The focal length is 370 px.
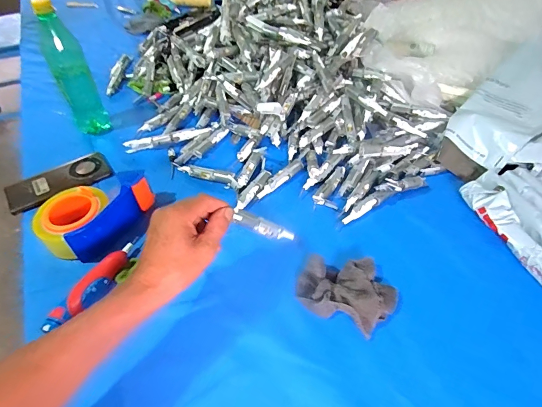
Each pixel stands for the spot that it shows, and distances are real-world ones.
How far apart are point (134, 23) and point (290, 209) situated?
810mm

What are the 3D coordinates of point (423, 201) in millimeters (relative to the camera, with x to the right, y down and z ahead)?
(238, -3, 577)

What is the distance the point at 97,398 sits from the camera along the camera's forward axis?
0.398 metres

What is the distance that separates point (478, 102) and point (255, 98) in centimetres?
41.2

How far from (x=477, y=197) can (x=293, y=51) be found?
426 mm

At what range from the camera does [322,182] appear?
60.7 cm

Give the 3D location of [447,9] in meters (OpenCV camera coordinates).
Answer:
(0.396, -0.433, 0.824)

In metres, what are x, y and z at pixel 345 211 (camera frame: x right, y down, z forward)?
(0.114, 0.013, 0.566)

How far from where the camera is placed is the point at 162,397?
0.403 meters

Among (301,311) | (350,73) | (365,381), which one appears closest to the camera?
(365,381)

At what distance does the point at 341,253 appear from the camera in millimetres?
521

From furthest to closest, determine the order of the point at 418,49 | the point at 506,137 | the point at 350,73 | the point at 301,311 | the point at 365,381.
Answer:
the point at 418,49, the point at 350,73, the point at 506,137, the point at 301,311, the point at 365,381

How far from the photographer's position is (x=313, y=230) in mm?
556

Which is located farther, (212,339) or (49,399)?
(212,339)

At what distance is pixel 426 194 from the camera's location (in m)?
0.591

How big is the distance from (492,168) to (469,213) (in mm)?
104

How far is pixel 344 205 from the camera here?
0.577 metres

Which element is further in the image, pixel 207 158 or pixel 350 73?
pixel 350 73

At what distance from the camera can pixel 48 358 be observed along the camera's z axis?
0.322 meters

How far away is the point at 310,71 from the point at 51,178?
50.5cm

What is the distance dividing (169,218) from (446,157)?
486 mm

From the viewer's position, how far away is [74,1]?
1230mm

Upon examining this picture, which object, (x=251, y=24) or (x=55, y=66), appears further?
(x=251, y=24)
